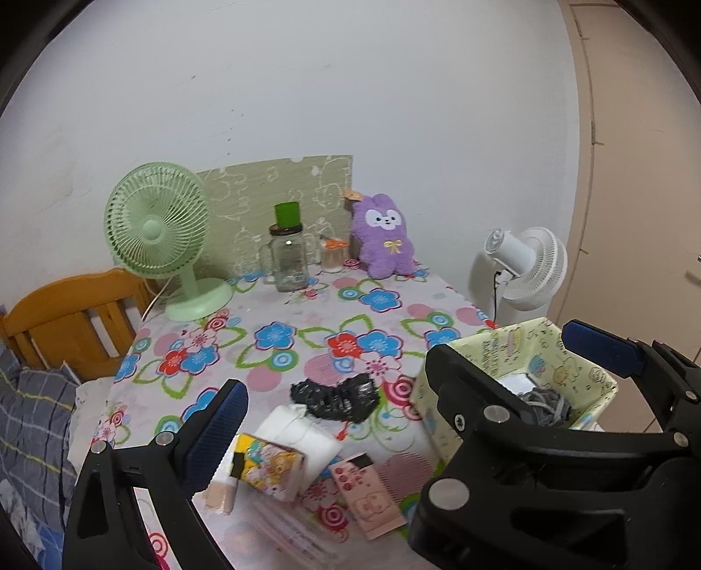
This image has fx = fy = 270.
Relative to the camera, the spot at pixel x=244, y=195 sits at a depth of 57 cm.
The range from the camera to the spot at pixel x=483, y=215 is 80 cm.
In camera coordinates, the spot at pixel x=548, y=219 has a depth of 90 cm.
The distance from the camera to the spot at pixel x=327, y=343 is 43 cm.
The spot at pixel x=548, y=219 and the spot at pixel x=327, y=343 are 110 cm apart.
The camera sees the spot at pixel x=191, y=425 at a depth of 7 cm.
The distance separating the spot at pixel x=483, y=215 and the spot at pixel x=121, y=308 is roughly 117 cm.
